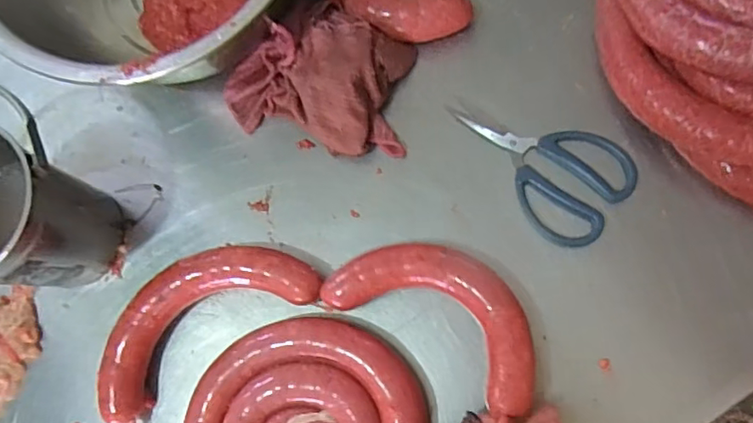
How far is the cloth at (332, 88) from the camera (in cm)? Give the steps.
Endpoints: (227, 80), (403, 79)
Actual span ≈ 17.0 cm
Apparent span = √((403 − 227)² + (80 − 79)²) = 176 px
Focal length ≈ 560 px
Distance from the camera = focal length × actual span ÷ apparent span = 560 × 17.0 ÷ 176 = 54.1 cm
